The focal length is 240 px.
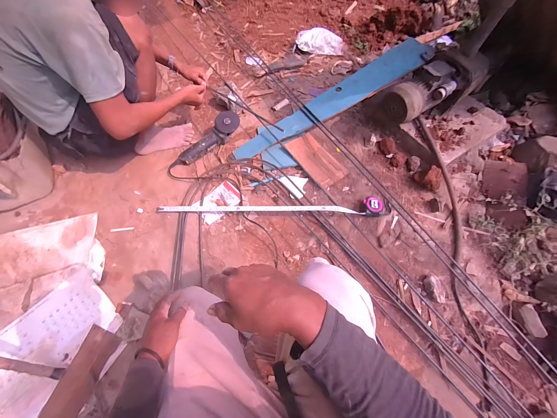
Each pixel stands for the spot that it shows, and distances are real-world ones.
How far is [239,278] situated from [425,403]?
0.791 ft

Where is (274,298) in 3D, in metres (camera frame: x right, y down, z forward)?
(-0.005, 0.100, 0.261)

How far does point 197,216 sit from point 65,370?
56.1 centimetres

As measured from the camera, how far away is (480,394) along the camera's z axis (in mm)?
613

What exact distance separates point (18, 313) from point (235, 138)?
93.1 centimetres

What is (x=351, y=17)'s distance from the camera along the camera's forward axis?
4.273 ft

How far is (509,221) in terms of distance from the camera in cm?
77.2

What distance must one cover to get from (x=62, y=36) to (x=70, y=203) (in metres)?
0.60

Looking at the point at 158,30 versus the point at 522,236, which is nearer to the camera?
the point at 522,236

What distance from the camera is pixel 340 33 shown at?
1295mm

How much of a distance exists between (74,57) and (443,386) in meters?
1.25

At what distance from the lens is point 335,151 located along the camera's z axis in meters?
0.98

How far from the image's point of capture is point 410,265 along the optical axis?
2.535ft

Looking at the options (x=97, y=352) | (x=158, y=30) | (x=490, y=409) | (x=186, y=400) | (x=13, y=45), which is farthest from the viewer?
(x=158, y=30)

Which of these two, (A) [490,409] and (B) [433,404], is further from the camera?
(A) [490,409]

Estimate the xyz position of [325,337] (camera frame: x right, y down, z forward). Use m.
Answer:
(0.050, 0.136, 0.248)

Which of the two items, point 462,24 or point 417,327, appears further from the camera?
point 462,24

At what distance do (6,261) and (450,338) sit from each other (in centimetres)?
143.6

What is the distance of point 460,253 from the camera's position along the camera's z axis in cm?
78.3

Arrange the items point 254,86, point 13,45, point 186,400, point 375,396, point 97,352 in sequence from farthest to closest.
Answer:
point 254,86 → point 97,352 → point 13,45 → point 186,400 → point 375,396

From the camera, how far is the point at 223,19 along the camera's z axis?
1.31 m

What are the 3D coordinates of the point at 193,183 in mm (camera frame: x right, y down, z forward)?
(-333, -101, 921)

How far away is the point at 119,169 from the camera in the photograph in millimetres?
956
